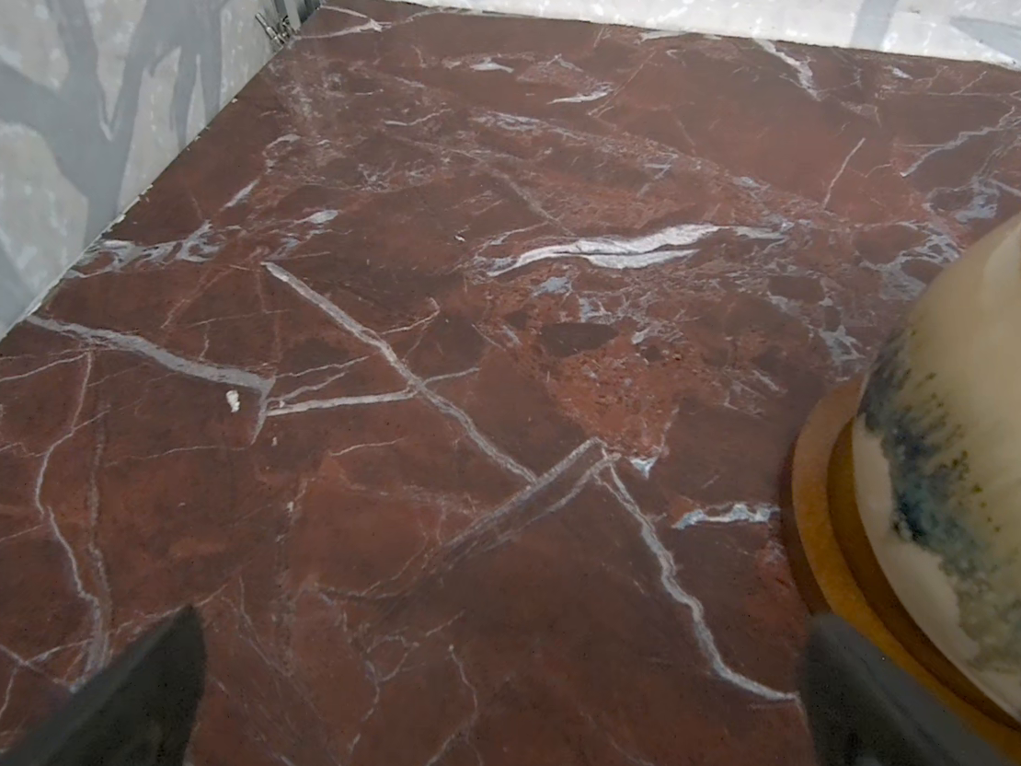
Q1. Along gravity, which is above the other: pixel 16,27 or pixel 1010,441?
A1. pixel 1010,441

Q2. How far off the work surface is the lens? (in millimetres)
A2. 177 millimeters

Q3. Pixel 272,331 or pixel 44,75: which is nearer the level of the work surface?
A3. pixel 272,331

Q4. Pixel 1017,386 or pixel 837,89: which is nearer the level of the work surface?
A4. pixel 837,89

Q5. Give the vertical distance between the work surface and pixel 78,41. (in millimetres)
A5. 32 millimeters

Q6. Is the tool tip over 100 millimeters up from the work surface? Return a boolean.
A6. false

